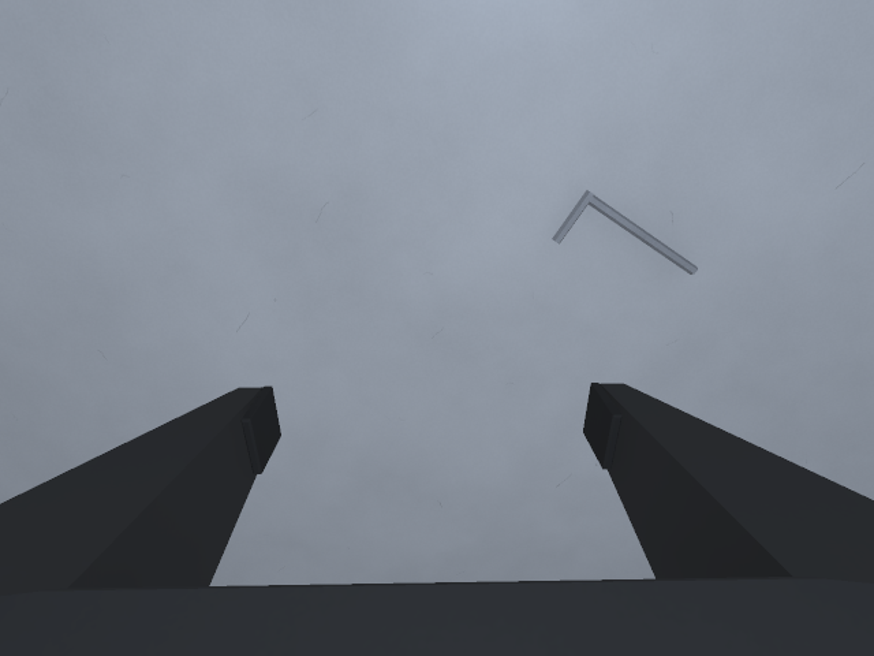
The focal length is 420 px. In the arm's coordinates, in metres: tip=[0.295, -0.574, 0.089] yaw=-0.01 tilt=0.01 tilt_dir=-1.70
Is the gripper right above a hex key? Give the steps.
Hex key: pixel (624, 224)
Spot straight below the gripper: (432, 337)
Offset right in the picture ≈ 0.067 m
Offset up in the picture ≈ 0.044 m
Picture right, in the arm's axes = (cos(yaw), sin(yaw)) = (cos(-0.01), sin(-0.01)) = (1.000, -0.010)
Picture up, in the arm's axes = (-sin(yaw), cos(yaw)) = (0.010, 1.000)
Move = offset right * picture right + offset up * picture up = 0.067 * (1.000, -0.010) + 0.044 * (0.010, 1.000) = (0.067, 0.043) m
New position = tip + move = (0.295, -0.574) + (0.067, 0.043) = (0.362, -0.531) m
Distance to move = sqrt(0.067^2 + 0.043^2) = 0.080 m
Lined up (within 0.02 m)? 0.080 >= 0.02, so no
